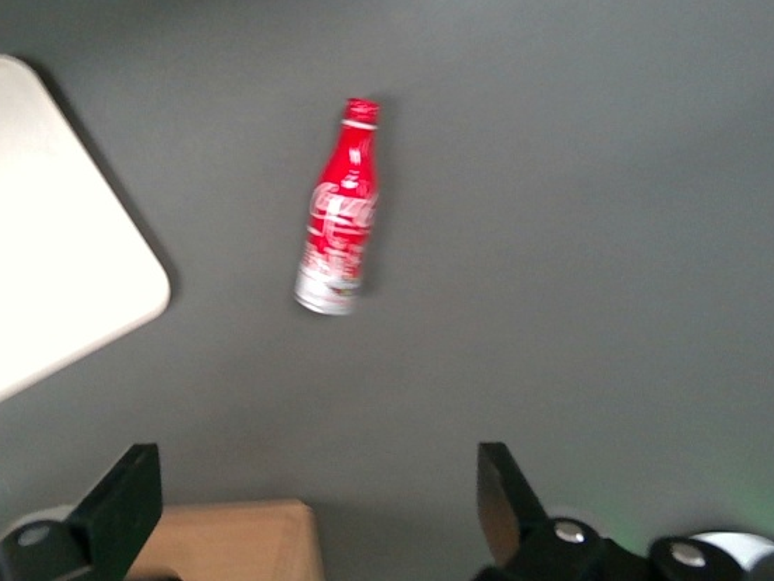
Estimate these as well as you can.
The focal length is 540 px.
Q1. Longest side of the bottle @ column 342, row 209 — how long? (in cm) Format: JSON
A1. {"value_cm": 19.2}

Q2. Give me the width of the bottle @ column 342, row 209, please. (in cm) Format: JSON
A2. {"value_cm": 5.8}

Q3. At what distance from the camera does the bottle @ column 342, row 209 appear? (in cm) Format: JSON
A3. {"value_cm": 46.3}

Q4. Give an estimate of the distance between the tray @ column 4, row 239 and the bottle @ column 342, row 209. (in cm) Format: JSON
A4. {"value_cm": 33.0}

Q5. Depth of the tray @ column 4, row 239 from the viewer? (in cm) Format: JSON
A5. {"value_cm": 51.4}

